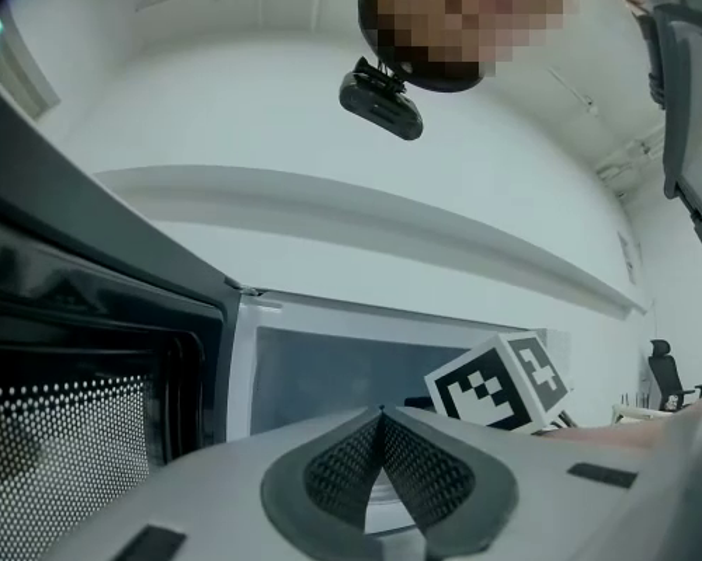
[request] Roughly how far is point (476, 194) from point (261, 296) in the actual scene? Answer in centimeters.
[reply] ~90.8 cm
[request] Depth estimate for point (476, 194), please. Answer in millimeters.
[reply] ~760 mm
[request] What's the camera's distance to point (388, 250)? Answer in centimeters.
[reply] ~79.5 cm
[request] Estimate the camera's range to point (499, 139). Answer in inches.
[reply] ~37.0 in
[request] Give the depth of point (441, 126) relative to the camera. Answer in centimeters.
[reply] ~85.3 cm
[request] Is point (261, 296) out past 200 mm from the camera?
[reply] no
